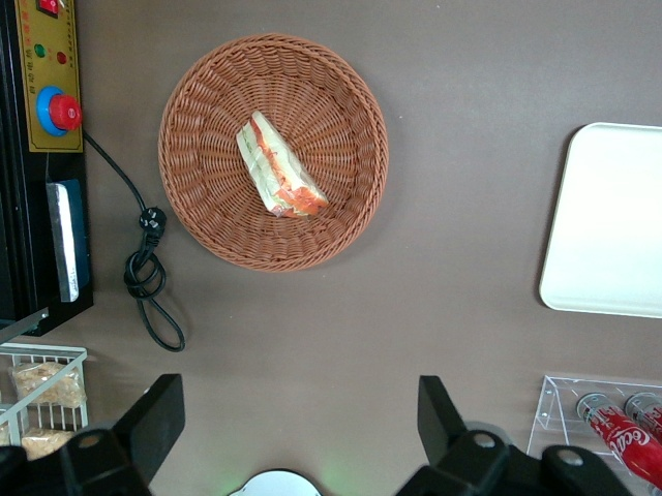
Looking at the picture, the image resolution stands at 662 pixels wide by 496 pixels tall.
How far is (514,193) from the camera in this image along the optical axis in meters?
0.558

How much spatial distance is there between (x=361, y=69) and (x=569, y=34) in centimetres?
26.8

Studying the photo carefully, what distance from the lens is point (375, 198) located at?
51.5cm

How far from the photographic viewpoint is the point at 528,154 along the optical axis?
0.545 metres

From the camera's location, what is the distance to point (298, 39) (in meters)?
0.474

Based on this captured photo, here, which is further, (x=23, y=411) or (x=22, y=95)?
(x=23, y=411)

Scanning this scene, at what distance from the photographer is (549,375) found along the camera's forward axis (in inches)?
24.44

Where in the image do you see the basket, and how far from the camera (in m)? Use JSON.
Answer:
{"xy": [208, 135], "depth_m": 0.545}

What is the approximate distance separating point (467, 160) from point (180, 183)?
389 millimetres

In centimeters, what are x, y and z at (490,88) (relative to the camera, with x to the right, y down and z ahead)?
(20.8, -21.9, 52.8)

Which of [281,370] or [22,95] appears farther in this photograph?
[281,370]

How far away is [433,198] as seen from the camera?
56.5 centimetres

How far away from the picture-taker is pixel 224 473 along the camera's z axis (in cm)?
68.9

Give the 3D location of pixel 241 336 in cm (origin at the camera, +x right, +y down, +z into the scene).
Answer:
(-14.4, 13.0, 62.7)

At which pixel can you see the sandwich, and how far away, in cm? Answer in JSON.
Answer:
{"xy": [277, 168], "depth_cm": 46.0}

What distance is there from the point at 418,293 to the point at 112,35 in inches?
21.76

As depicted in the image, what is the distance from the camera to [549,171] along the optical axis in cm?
54.9

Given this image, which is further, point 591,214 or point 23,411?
point 23,411

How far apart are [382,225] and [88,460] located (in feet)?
1.657

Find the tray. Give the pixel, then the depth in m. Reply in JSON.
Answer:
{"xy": [610, 228], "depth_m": 0.561}
